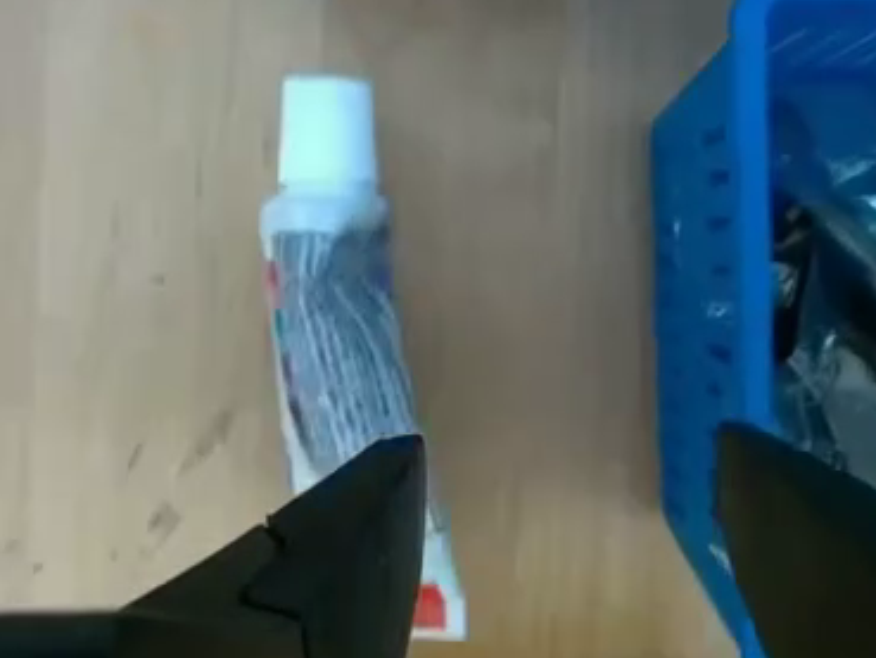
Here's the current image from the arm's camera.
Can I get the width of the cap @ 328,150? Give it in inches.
around 0.7 in
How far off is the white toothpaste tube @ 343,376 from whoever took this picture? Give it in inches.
around 5.1 in
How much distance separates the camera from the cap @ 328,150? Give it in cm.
around 12.9 cm
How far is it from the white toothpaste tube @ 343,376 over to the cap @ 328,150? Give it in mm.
around 38 mm
